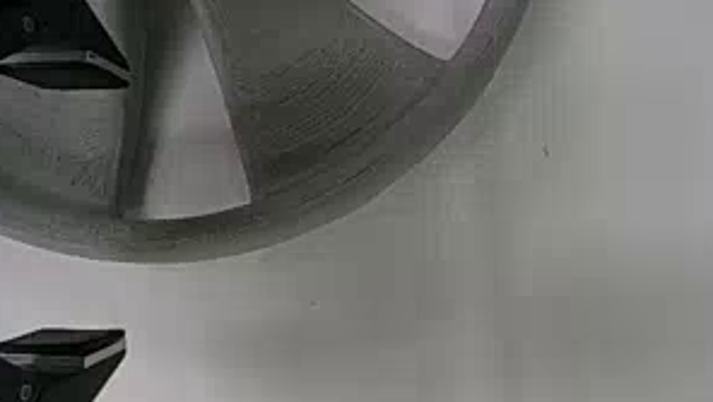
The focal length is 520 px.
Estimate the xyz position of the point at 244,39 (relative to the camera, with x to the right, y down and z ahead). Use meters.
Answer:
(-0.047, -0.067, 0.217)

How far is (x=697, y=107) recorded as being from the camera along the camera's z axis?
0.728 ft

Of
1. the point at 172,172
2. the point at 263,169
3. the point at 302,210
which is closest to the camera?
the point at 302,210

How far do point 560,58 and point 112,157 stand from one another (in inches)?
7.64

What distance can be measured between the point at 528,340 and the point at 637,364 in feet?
0.15

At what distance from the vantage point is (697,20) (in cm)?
22.5

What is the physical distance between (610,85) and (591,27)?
1.04 inches

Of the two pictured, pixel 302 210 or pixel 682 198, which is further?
pixel 682 198

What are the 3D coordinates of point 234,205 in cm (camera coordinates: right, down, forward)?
(-5.2, 0.2, 22.4)

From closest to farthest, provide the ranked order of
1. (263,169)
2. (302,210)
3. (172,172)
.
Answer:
(302,210), (263,169), (172,172)

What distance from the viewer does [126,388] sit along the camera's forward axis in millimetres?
222

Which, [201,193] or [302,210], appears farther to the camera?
[201,193]

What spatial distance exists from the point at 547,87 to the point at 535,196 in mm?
47

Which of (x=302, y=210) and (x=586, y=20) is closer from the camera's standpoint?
(x=302, y=210)

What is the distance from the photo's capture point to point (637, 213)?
22.0cm

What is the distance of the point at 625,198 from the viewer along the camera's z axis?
220 mm

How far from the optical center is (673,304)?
0.22 m

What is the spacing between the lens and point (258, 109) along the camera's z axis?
0.21 meters

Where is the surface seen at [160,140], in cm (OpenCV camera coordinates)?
(-8.7, -2.7, 22.9)

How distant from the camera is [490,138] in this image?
0.22 metres

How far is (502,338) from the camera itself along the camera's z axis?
0.718 ft

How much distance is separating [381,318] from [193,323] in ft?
0.27

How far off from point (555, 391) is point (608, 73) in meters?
0.14
